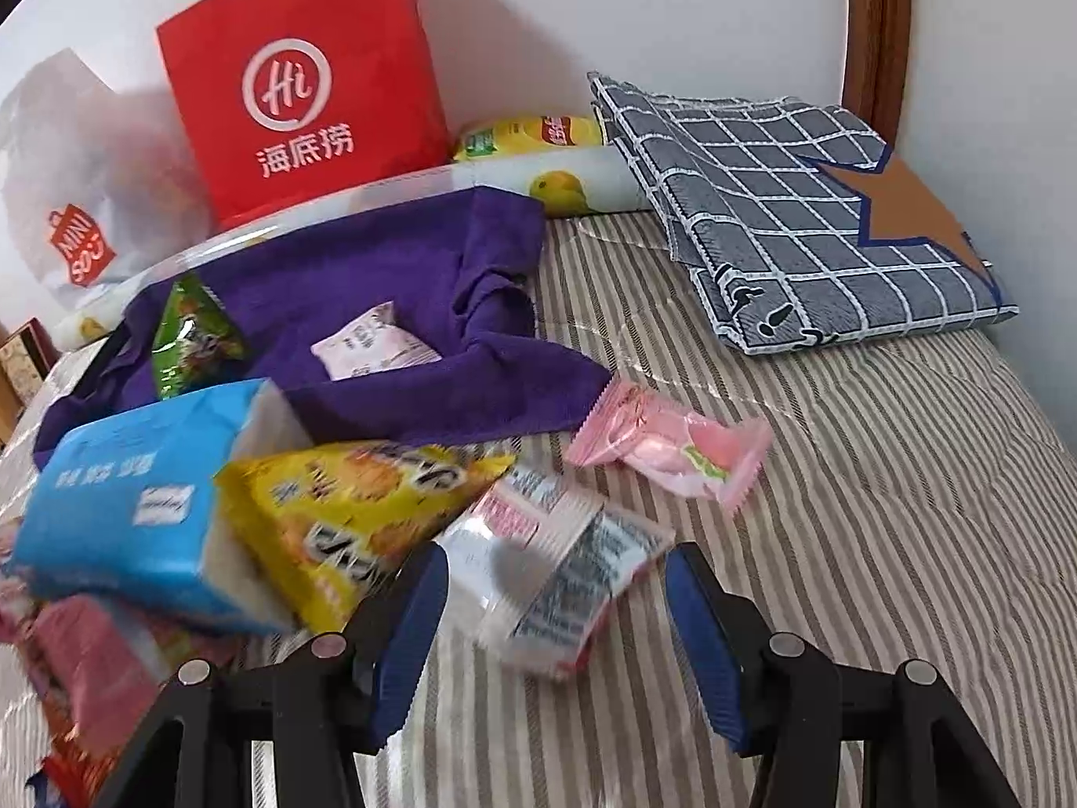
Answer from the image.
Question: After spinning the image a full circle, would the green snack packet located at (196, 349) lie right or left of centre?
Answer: Left.

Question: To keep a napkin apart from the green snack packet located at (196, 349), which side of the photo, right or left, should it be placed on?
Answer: Right.

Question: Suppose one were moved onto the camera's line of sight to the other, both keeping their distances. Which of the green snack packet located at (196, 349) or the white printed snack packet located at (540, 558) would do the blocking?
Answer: The white printed snack packet.

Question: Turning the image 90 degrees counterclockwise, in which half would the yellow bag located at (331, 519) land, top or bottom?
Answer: Bottom.

